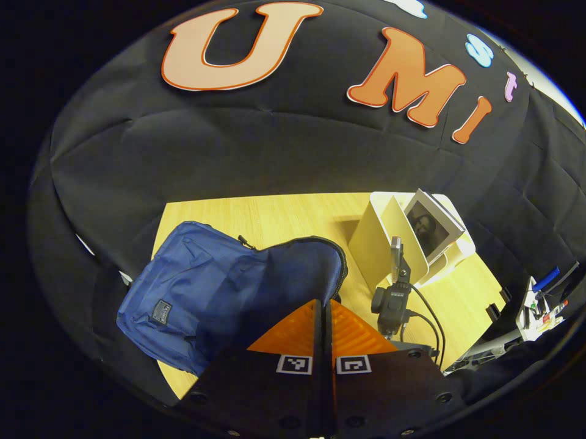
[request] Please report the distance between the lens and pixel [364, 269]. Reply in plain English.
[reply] Close to 471 millimetres.
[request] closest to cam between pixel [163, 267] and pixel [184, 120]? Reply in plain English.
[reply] Closer: pixel [163, 267]
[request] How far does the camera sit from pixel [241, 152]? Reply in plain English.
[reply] Pixel [241, 152] sits about 497 millimetres away.
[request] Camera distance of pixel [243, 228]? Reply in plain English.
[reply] Around 564 millimetres.
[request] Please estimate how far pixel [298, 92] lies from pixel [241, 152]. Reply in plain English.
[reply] It comes to 235 millimetres.
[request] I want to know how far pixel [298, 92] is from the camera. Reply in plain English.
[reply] It's roughly 362 millimetres from the lens.
